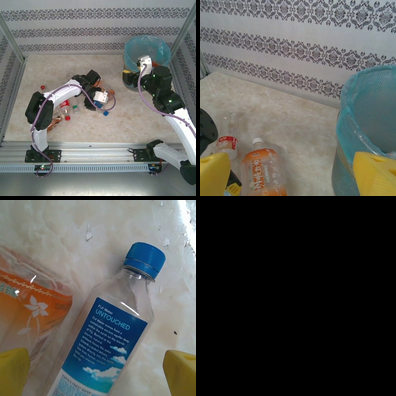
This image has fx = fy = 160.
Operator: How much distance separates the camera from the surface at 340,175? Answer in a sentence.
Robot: The distance from the camera to the surface at 340,175 is 36.5 cm.
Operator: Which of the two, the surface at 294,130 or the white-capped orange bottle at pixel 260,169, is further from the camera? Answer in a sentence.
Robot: When the surface at 294,130 and the white-capped orange bottle at pixel 260,169 are compared by camera distance, the farther is the surface at 294,130.
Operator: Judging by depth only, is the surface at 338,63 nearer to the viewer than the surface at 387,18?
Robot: nope
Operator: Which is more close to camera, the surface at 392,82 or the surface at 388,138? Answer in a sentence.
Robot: The nearer to the camera, of the surface at 392,82 and the surface at 388,138, is the surface at 392,82.
